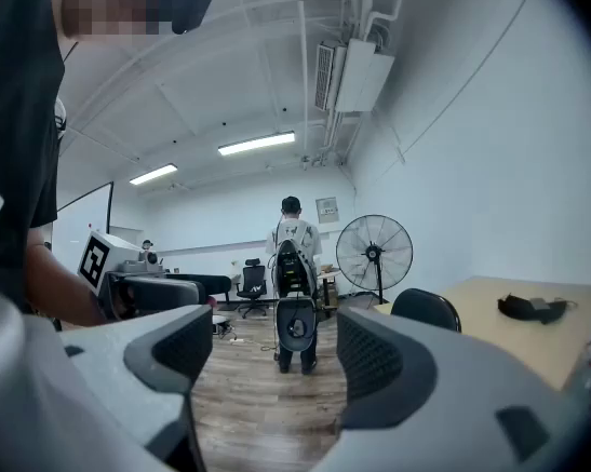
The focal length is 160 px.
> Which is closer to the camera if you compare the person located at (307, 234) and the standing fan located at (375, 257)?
The person
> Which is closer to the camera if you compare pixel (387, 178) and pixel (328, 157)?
Pixel (387, 178)
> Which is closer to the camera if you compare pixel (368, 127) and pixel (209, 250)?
Pixel (368, 127)
